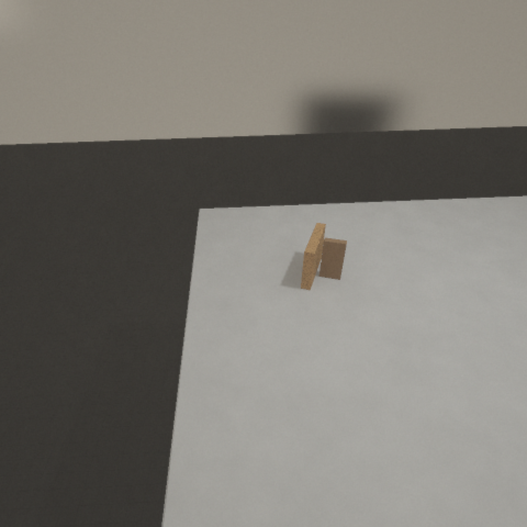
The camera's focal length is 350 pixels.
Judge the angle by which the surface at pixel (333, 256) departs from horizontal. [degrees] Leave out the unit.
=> 90
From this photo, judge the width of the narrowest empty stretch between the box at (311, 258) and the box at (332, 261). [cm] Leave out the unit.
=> 0.6
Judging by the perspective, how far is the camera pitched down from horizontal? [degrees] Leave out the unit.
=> 34
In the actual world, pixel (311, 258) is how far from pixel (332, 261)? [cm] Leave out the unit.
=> 6.5
